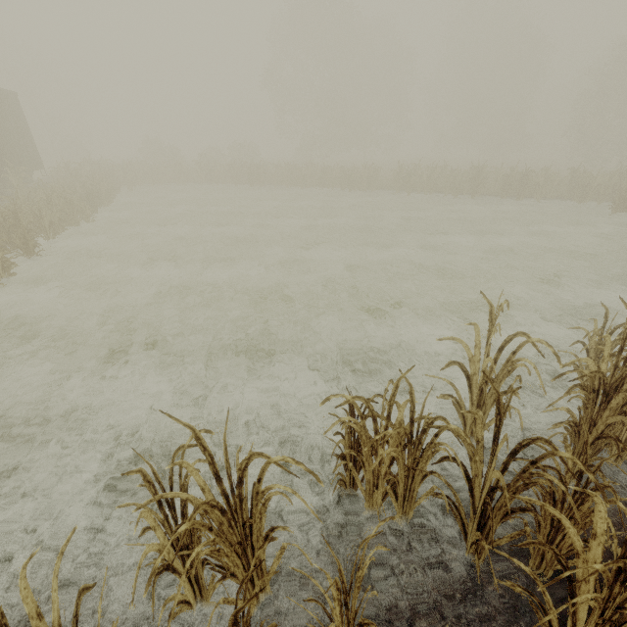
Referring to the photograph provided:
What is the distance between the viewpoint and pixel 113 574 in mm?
2809

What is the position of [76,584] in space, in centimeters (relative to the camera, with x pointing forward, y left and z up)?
(275, 208, -238)

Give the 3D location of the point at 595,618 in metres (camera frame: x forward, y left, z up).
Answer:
(1.67, -1.50, -1.63)

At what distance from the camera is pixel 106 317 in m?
7.38

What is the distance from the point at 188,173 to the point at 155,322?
24.6 meters

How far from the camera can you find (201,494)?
11.4 ft

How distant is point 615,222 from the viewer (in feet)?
47.6

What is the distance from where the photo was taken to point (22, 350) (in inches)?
244

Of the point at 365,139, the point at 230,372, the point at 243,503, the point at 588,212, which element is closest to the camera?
the point at 243,503

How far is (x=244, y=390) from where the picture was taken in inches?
200

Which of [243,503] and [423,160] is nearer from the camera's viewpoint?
[243,503]

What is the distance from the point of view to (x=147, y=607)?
8.54 feet

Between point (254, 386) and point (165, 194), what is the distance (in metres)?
22.4

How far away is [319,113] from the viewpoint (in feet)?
111

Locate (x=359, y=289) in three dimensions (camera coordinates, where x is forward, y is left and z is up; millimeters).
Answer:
(8883, -1291, 680)

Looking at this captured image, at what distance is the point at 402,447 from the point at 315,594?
1.43m

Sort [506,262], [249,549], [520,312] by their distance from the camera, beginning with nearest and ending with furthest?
1. [249,549]
2. [520,312]
3. [506,262]

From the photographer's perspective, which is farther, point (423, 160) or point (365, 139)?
point (423, 160)

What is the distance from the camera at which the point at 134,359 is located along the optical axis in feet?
19.5

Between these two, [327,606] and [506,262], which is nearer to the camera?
[327,606]

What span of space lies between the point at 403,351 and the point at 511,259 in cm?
756

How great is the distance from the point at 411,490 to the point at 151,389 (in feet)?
13.9
